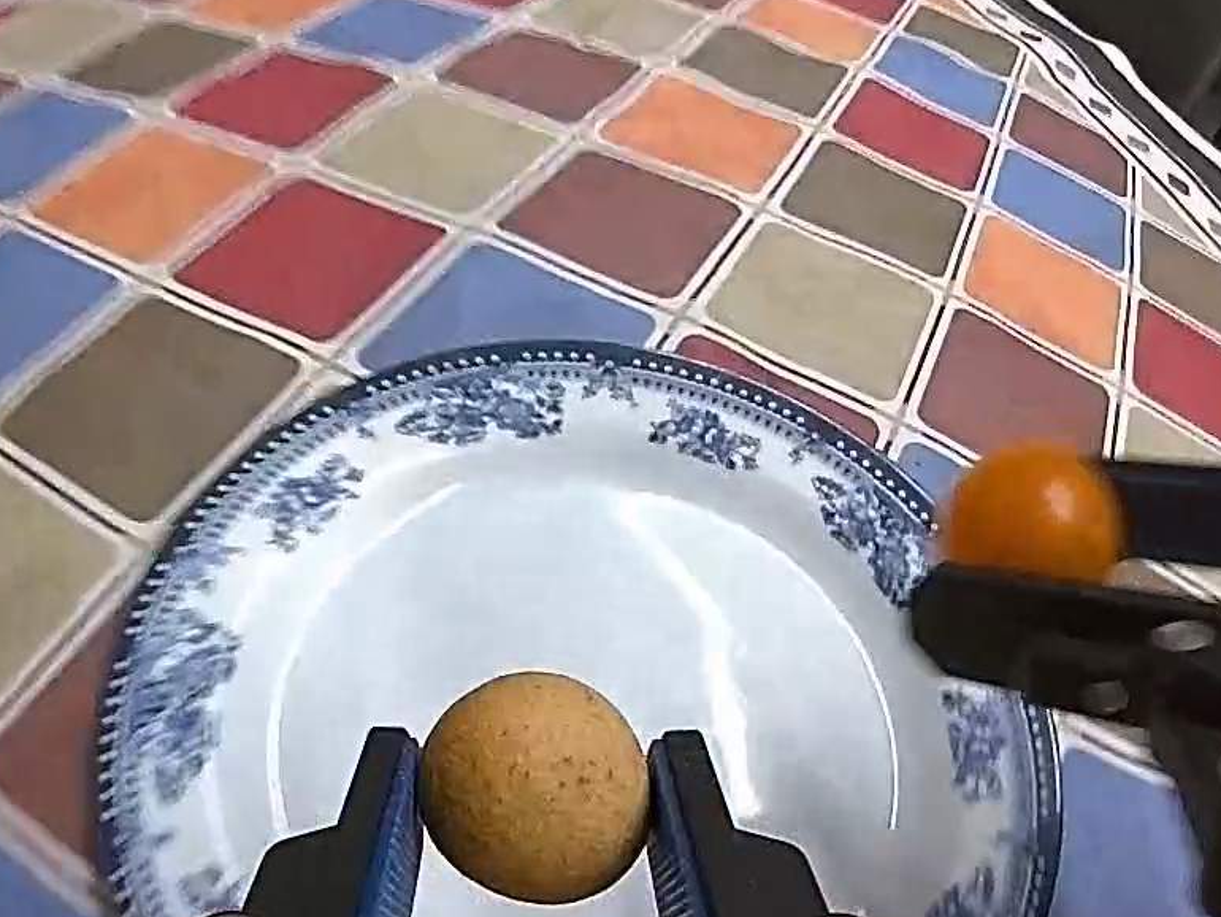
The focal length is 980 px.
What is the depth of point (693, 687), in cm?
22.2
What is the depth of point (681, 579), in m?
0.238
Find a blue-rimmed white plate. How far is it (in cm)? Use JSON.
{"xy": [644, 525], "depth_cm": 24.5}
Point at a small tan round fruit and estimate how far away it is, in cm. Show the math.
Pixel: (530, 768)
Edge pixels: (534, 671), (534, 901)
Size in pixels = 901 - 671 = 230 px
True size: about 2.7 cm
Distance from the camera = focal length * true size / size in pixels = 980 * 2.7 / 230 = 11.5 cm
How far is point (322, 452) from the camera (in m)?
0.240
